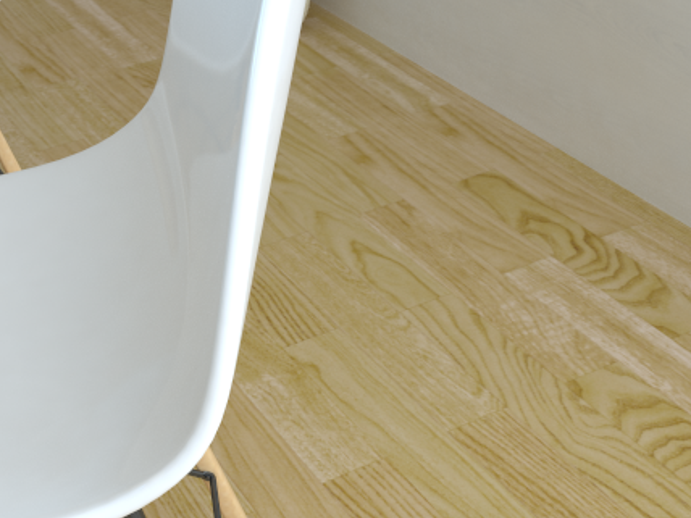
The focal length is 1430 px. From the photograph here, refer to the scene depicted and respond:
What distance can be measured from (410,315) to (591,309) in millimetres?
215

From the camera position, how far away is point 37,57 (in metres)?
2.51

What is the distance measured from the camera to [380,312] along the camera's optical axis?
1.75m

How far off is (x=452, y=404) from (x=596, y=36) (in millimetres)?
605

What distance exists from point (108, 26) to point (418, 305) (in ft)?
3.65

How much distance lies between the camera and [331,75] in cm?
236

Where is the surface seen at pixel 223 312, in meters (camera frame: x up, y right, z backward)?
(-0.03, -0.06, -0.70)

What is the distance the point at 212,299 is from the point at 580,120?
1.25m

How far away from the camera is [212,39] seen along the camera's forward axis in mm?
958

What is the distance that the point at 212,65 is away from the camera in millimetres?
959

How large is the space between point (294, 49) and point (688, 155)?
120 cm

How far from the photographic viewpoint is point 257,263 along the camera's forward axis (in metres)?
1.86

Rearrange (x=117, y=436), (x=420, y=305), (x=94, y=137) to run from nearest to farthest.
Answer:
(x=117, y=436)
(x=420, y=305)
(x=94, y=137)

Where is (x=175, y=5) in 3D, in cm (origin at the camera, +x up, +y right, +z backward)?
(18, -12, -103)

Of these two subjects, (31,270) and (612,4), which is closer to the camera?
(31,270)

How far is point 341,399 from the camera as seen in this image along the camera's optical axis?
5.29 ft

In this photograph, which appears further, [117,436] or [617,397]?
[617,397]

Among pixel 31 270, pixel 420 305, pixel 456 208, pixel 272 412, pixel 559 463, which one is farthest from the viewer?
pixel 456 208

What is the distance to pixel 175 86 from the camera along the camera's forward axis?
1.04 meters

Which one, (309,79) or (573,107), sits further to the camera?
(309,79)

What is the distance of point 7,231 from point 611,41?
1081mm

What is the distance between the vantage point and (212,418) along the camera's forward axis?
0.72m

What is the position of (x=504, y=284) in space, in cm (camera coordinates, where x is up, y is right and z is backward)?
(-3, 20, -179)
